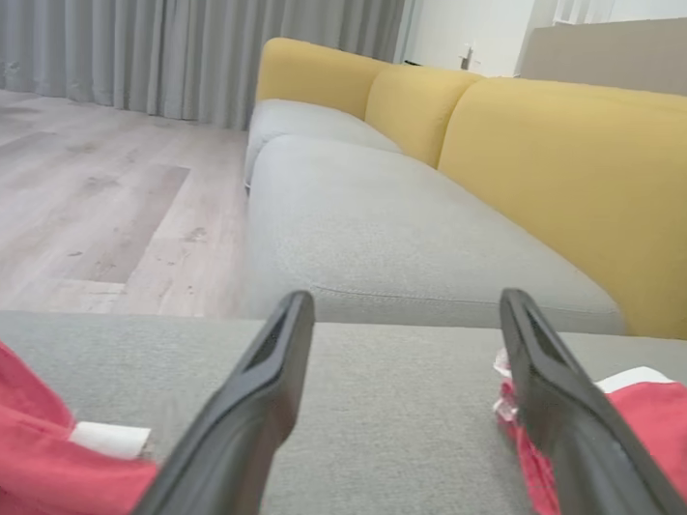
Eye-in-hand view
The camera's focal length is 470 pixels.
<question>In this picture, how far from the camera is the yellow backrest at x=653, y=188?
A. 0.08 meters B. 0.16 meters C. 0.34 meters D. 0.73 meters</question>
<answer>D</answer>
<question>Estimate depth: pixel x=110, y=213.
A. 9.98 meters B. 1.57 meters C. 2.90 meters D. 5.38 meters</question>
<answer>B</answer>
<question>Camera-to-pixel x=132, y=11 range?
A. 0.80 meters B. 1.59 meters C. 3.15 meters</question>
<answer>C</answer>
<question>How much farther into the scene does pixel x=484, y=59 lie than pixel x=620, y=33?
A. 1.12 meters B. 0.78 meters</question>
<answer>B</answer>
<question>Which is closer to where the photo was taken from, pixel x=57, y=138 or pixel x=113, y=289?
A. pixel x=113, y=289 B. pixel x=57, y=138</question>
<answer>A</answer>
